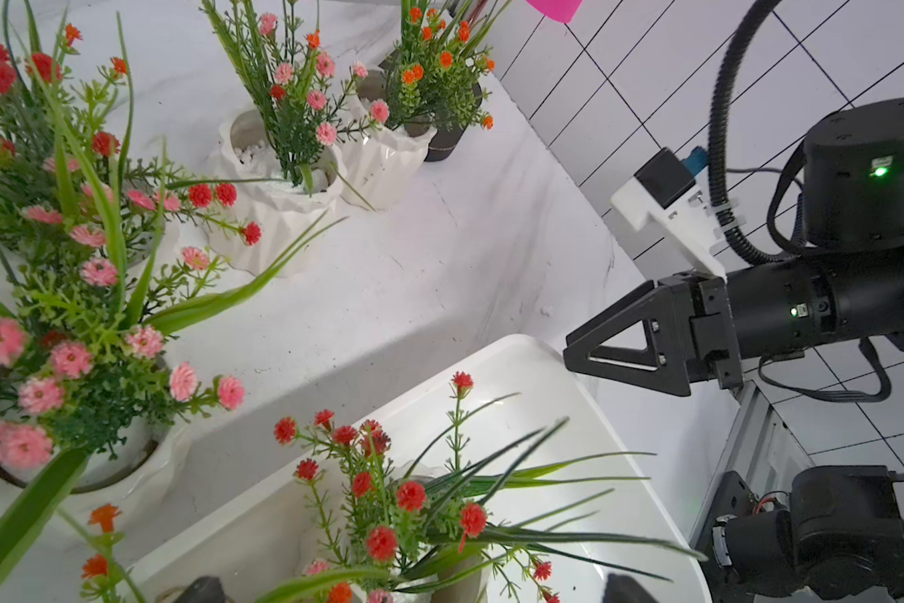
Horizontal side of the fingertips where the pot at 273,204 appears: left
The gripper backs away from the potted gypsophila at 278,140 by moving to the right.
